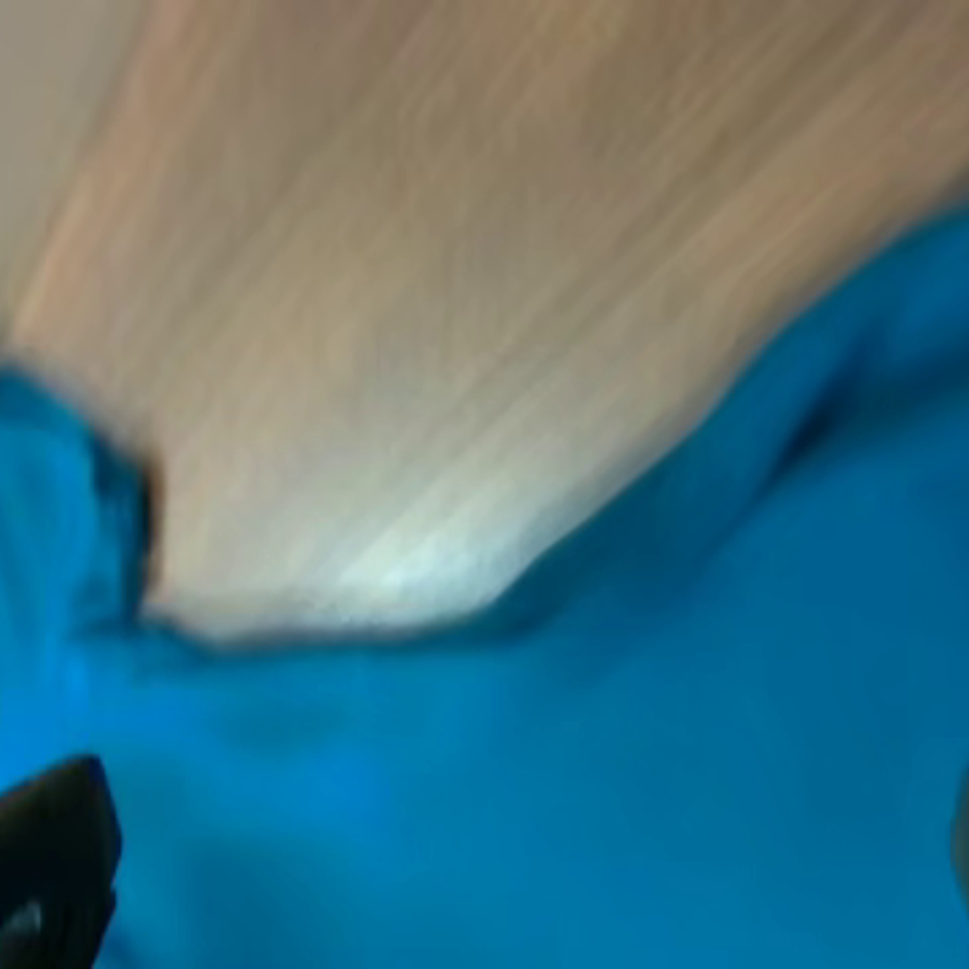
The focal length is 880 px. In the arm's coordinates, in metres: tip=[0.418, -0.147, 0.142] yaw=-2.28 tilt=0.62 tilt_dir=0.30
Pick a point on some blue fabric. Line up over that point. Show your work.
Blue fabric: at (919, 577)
Going straight down, the gripper lands at: (866, 562)
Offset right in the image: about 0.013 m
Offset up in the image: about -0.002 m
Image right, in the arm's axes = (cos(yaw), sin(yaw)) = (cos(-2.28), sin(-2.28)) = (-0.651, -0.759)
Image up, in the arm's axes = (-sin(yaw), cos(yaw)) = (0.759, -0.651)
Move = offset right * image right + offset up * image up = 0.013 * (-0.651, -0.759) + (-0.002) * (0.759, -0.651) = (-0.010, -0.009) m
Goal = tip + move = (0.418, -0.147) + (-0.010, -0.009) = (0.408, -0.156) m
Distance to move = sqrt((-0.010)^2 + (-0.009)^2) = 0.013 m
Lined up before the move (within 0.02 m)? 0.013 < 0.02, so yes
